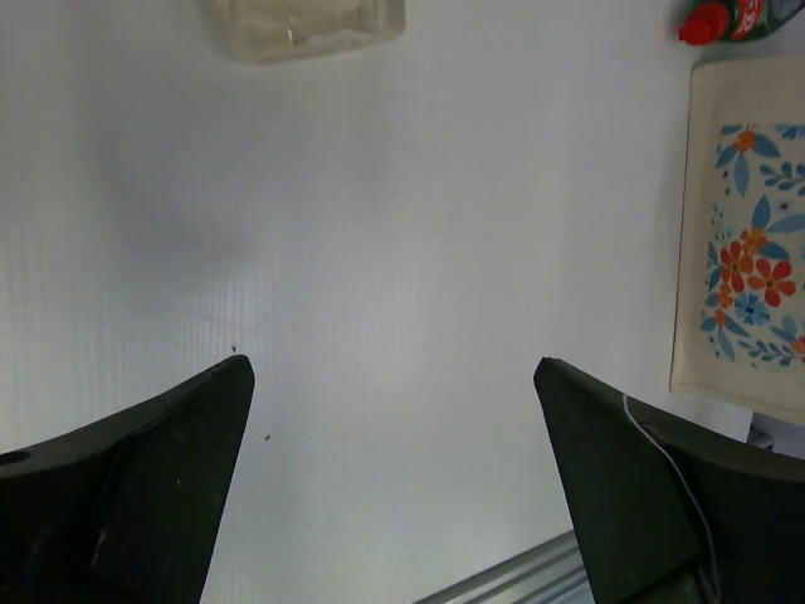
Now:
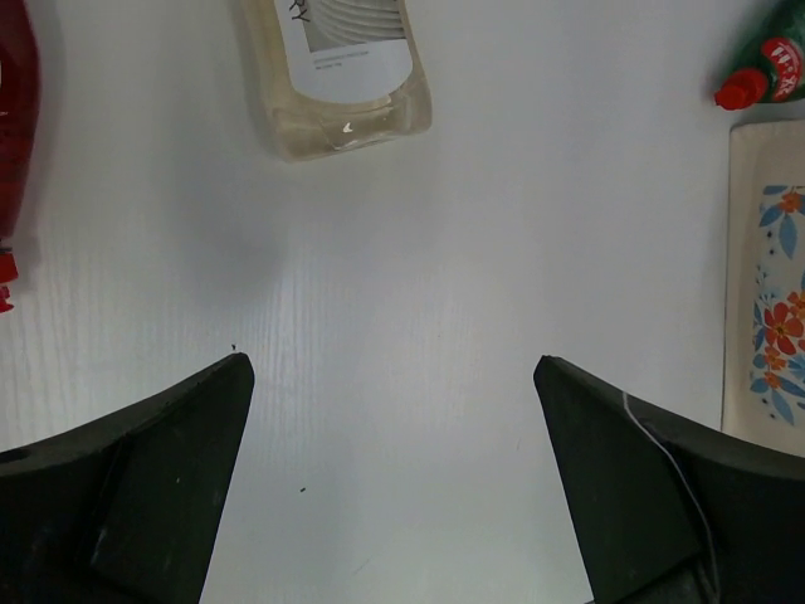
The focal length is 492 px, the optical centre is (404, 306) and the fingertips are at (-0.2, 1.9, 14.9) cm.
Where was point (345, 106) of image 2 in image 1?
[309, 1]
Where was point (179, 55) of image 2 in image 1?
out of view
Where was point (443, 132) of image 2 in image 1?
[413, 42]
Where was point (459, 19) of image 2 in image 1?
out of view
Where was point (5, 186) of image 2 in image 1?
out of view
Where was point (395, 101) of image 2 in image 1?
out of view
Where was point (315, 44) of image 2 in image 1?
out of view
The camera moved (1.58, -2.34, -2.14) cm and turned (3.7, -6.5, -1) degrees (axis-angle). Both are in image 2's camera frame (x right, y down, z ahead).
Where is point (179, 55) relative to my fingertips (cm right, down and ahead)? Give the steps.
In image 1: out of view, so can't triangulate
Depth by eye ≈ 24.8 cm
Right of the camera ≈ -11.5 cm
Down from the camera ≈ -12.8 cm
Offset = (right, down, depth) - fingertips = (-11.5, -12.8, 24.8) - (-0.2, 1.9, 14.9) = (-11.3, -14.7, 9.9) cm
Is that point where the fingertips would close? no
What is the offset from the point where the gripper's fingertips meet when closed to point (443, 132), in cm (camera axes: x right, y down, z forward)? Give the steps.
In image 1: (413, 42)
Lens distortion: small
Corrected for the turn = (413, 42) rotated by (-3.7, 6.5, 1) degrees = (472, 80)
Parallax in y = 80 - 132 = -52 px
Pixels from centre = 80 - 306 = -226 px
Depth = (focal length * move down - pixels from centre * move ahead) / parallax = (492 * (-2.34) - (-226) * (-2.14)) / (-52) = (-1151.28 - 483.64) / (-52) = -1634.92 / (-52) = 31.4 cm
Right of the camera = (x - centre x) * depth / focal length = (443 - 404) * 31.4 / 492 = 2.5 cm
Down from the camera = (y - centre y) * depth / focal length = (132 - 306) * 31.4 / 492 = -11.1 cm
Offset = (right, down, depth) - fingertips = (2.5, -11.1, 31.4) - (-0.2, 1.9, 14.9) = (2.7, -13.0, 16.5) cm
Is that point where the fingertips would close? no
